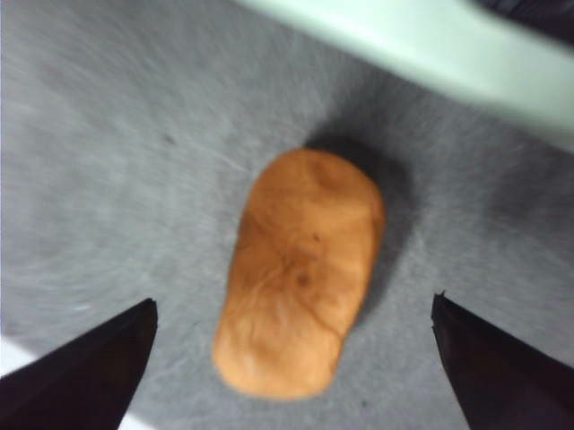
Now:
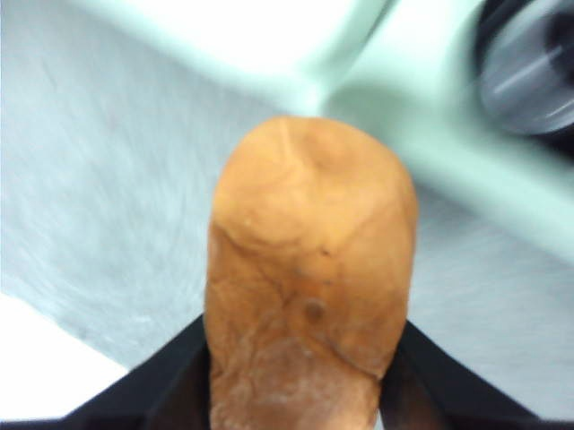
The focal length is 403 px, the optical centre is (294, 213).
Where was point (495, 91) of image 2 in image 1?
out of view
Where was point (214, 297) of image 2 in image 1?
moved
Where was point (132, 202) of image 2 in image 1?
[71, 163]
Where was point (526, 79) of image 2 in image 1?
out of view
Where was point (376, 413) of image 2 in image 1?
moved
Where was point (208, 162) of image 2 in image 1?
[161, 110]
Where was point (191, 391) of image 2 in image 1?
on the gripper
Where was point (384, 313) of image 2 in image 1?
moved
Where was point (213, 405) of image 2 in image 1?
on the gripper
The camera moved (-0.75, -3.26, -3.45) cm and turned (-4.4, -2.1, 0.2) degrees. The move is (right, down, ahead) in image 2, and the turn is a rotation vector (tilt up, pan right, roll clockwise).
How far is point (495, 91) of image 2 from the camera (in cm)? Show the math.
Match in image 1: out of view, so can't triangulate
Depth: about 11.5 cm
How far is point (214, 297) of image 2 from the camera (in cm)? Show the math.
Match in image 1: it moved, so can't triangulate
Depth: about 9.2 cm
